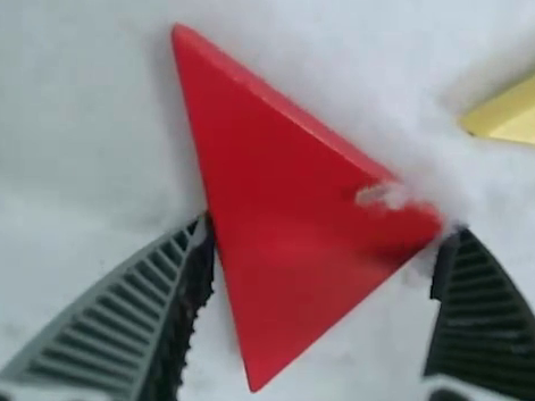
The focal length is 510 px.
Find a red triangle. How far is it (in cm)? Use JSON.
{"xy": [286, 197], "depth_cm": 10.9}
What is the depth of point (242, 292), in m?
0.12
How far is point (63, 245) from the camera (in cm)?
12.2
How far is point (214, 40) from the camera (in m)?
0.10
